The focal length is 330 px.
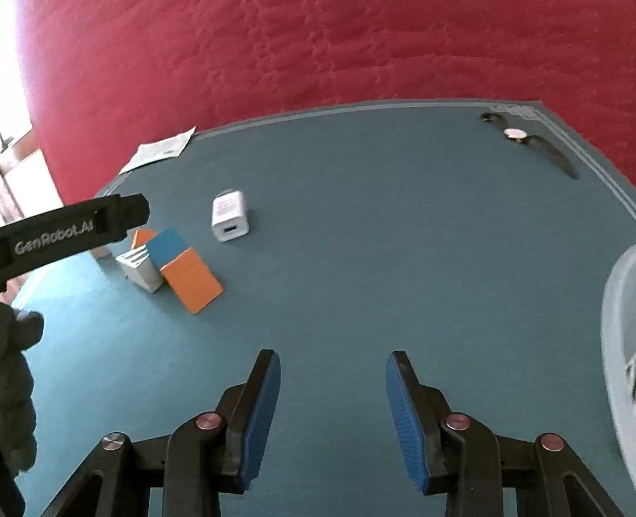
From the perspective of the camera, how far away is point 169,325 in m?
0.217

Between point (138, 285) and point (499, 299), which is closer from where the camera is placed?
point (499, 299)

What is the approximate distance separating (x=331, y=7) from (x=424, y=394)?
55.4 centimetres

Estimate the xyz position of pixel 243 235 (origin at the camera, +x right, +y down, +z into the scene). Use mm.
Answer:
(-64, -20, 279)

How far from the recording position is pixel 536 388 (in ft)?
0.433

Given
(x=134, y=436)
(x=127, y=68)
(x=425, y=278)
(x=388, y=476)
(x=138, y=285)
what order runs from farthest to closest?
(x=127, y=68) → (x=138, y=285) → (x=425, y=278) → (x=134, y=436) → (x=388, y=476)

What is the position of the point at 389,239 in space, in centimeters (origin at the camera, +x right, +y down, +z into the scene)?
(5.3, -1.4, 23.9)

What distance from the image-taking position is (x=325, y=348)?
0.181m

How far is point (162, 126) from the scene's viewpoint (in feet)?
1.938

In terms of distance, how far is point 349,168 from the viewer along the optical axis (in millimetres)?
334

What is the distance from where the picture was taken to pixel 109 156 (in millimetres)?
653

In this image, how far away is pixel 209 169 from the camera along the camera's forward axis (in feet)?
1.353

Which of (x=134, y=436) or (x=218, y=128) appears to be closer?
(x=134, y=436)

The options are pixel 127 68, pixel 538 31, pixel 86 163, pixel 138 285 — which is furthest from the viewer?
pixel 86 163

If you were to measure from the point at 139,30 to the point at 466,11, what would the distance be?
1.942ft

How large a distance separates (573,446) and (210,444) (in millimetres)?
160

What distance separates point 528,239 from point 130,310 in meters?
0.319

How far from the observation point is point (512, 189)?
262 mm

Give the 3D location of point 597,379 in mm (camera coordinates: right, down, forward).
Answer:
(153, 64, 122)

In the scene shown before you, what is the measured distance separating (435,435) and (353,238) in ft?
0.622

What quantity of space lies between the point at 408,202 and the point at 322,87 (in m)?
0.349

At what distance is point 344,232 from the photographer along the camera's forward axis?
0.835 feet

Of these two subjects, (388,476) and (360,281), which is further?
(360,281)
